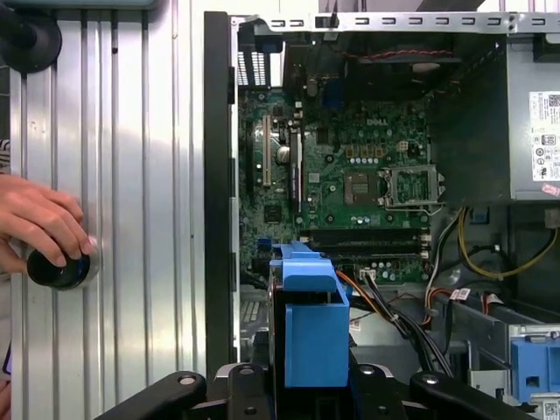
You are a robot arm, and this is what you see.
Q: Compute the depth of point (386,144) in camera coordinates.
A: approximately 43.5cm
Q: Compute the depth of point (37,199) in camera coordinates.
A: approximately 39.9cm
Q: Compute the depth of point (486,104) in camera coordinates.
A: approximately 32.7cm
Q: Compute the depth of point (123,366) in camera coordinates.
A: approximately 44.5cm
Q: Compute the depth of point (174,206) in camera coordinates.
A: approximately 45.3cm
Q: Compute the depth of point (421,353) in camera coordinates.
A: approximately 35.0cm
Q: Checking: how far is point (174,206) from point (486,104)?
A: approximately 36.8cm
